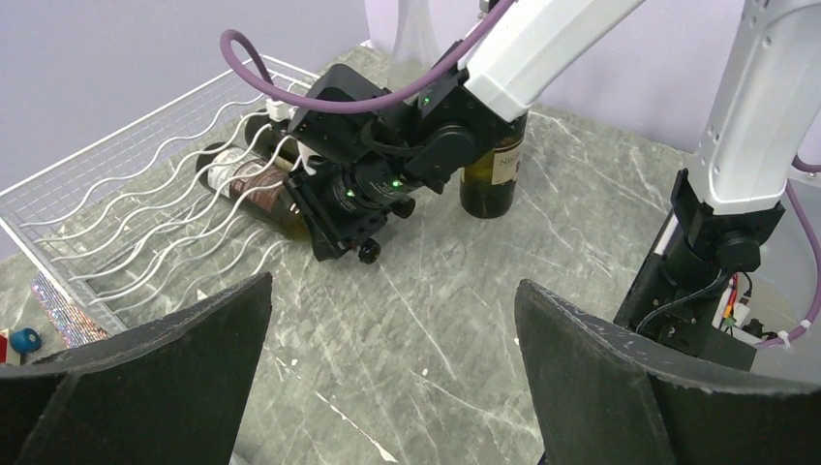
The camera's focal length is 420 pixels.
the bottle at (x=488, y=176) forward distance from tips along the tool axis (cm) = 29.7
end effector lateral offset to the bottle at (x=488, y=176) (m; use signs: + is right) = 0.099
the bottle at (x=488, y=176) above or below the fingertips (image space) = above
